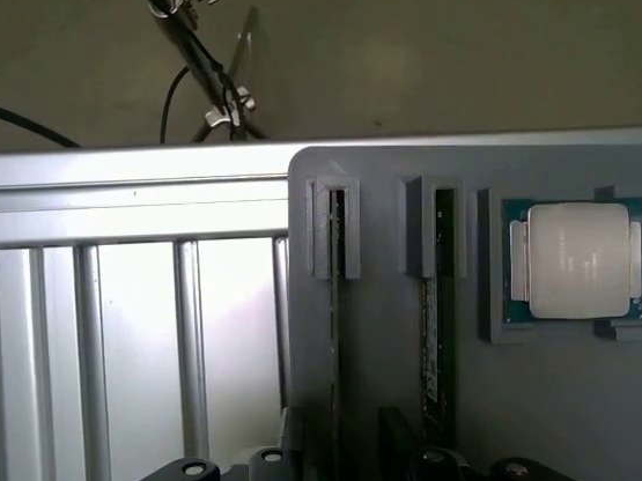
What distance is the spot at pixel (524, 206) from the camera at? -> roughly 16.8 centimeters
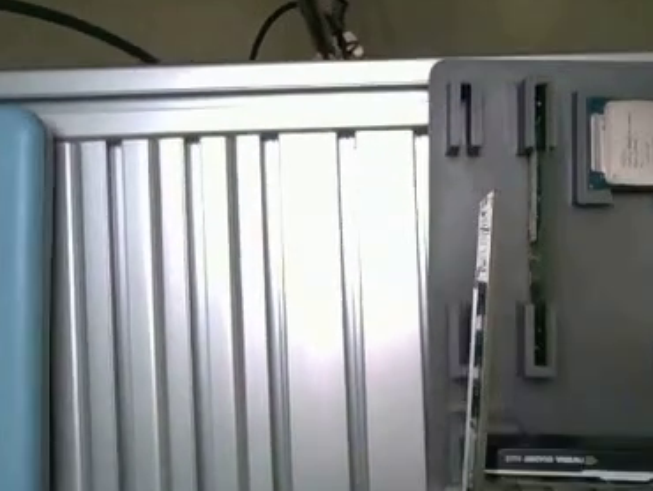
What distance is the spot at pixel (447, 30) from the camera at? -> roughly 124.6 centimeters
